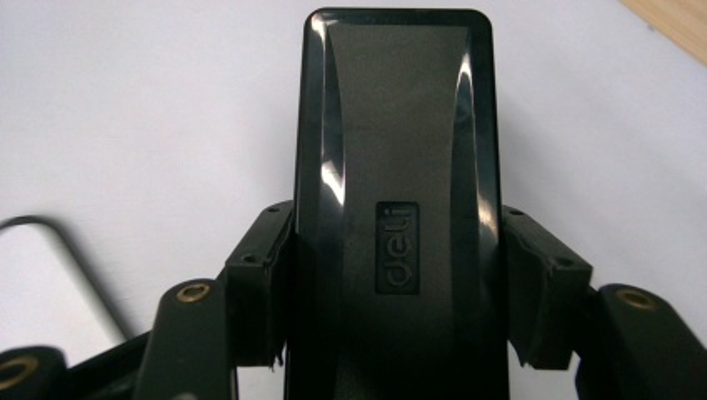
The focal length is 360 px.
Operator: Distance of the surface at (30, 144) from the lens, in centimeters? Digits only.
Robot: 16.1
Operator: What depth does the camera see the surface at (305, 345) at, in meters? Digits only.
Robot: 0.072
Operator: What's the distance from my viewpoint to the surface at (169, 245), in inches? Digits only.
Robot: 5.7
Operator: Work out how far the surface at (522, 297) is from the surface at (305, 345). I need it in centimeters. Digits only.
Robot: 4.3
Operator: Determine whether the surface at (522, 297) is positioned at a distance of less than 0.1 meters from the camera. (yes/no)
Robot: Yes.
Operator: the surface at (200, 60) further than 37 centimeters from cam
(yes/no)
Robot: No.
